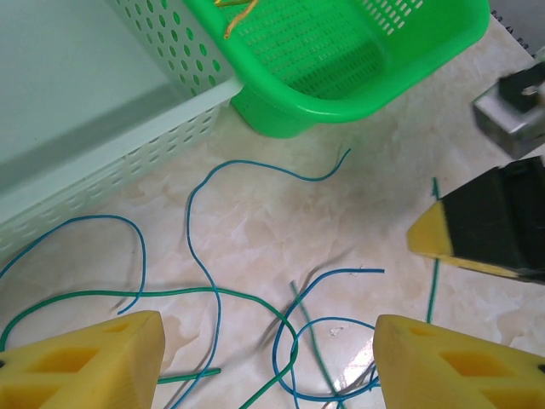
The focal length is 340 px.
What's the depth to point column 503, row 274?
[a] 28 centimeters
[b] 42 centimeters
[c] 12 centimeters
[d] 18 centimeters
d
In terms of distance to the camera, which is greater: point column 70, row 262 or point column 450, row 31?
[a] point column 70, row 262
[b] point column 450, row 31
b
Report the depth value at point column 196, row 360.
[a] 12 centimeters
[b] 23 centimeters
b
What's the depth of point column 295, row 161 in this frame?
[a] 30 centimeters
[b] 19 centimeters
a
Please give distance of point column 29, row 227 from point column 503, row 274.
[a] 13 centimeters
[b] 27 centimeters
b
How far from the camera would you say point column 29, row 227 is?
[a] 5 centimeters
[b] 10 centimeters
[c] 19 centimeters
c
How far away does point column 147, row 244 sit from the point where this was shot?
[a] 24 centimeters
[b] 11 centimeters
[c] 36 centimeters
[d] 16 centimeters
a
